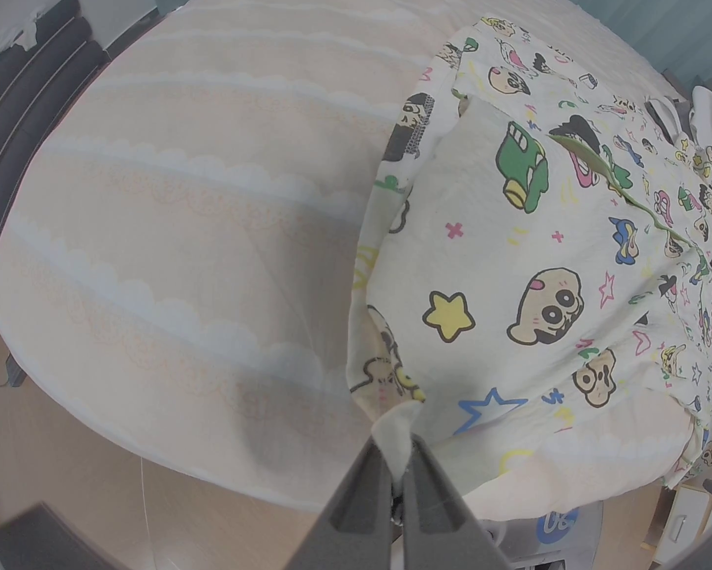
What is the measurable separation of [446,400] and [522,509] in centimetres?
10.6

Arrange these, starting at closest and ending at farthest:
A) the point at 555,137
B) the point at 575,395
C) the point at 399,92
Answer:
1. the point at 575,395
2. the point at 555,137
3. the point at 399,92

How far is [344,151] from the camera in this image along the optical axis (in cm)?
13.5

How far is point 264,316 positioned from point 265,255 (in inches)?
1.12

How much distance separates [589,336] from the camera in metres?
0.103

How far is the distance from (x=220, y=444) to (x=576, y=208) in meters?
0.226

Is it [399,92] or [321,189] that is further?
[399,92]

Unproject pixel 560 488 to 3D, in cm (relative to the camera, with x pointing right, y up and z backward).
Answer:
(12.1, -12.5, -9.6)

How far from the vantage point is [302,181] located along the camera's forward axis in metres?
0.128

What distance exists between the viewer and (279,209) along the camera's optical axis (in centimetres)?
12.3

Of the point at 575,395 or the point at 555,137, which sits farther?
the point at 555,137

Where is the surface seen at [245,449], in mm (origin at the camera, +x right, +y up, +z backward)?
(-53, -73, -100)

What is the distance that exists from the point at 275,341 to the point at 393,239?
0.218 ft

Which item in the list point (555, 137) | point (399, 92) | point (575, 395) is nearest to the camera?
point (575, 395)

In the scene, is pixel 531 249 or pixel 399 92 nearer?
pixel 531 249

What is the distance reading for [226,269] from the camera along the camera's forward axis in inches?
4.50

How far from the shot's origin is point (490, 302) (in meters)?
0.104

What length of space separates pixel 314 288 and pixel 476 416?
90mm

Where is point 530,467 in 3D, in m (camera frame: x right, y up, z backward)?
(0.091, -0.099, -0.097)

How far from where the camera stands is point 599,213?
11.3cm

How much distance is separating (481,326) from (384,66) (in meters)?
0.197

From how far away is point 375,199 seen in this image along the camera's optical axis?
4.65 inches

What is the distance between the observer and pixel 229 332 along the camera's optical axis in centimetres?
10.8
